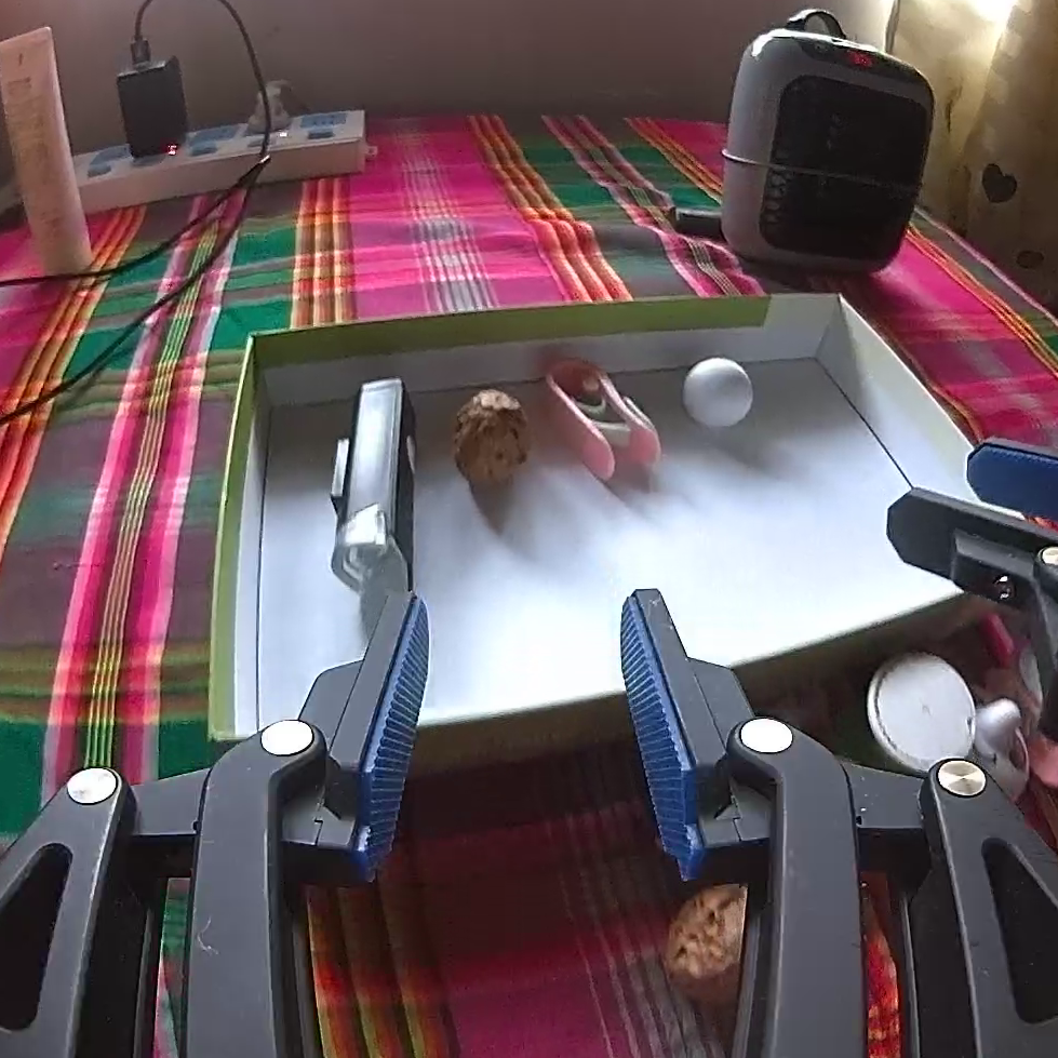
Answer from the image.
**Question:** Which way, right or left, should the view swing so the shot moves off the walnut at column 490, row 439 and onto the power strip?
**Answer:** Left

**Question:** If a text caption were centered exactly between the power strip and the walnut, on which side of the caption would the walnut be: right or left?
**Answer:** Right

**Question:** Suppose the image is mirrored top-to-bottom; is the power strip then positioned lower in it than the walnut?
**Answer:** Yes

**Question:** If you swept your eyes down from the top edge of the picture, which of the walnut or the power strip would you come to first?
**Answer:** The power strip

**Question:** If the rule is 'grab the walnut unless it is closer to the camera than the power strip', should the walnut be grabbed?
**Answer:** No

